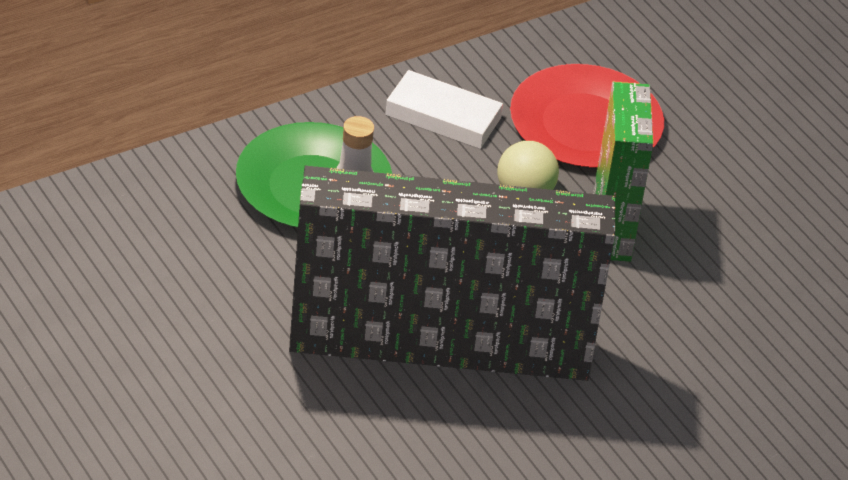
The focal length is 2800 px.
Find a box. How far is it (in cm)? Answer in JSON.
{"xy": [450, 272], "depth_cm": 277.0}
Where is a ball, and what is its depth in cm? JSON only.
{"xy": [528, 166], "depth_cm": 300.6}
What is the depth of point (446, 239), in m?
2.739
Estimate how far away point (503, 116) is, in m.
3.152
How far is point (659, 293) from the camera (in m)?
2.968
